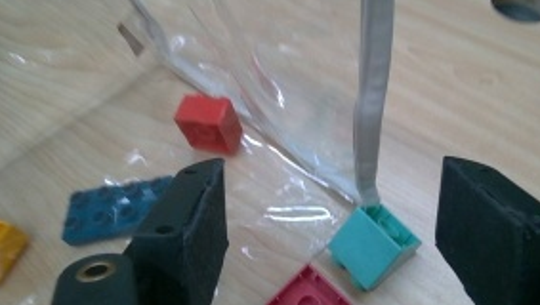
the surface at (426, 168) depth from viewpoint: 25.0 centimeters
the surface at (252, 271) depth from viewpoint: 22.7 centimeters
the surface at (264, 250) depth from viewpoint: 23.3 centimeters
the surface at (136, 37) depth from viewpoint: 28.5 centimeters
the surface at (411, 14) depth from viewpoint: 33.1 centimeters
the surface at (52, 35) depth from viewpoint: 36.5 centimeters
